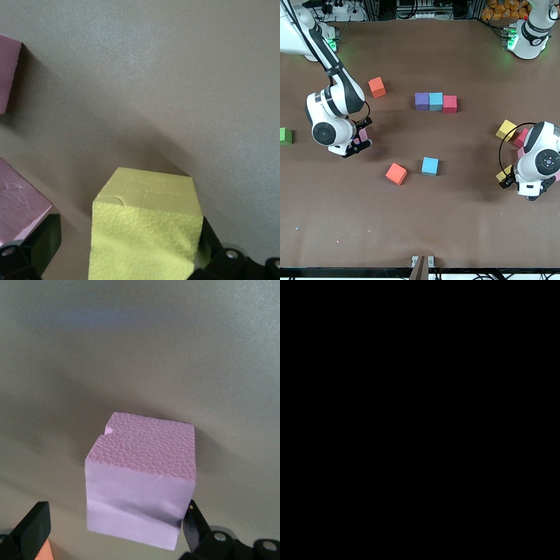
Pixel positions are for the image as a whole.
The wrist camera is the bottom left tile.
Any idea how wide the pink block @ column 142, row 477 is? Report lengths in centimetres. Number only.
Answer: 5.7
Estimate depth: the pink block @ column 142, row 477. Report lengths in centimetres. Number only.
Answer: 11.4
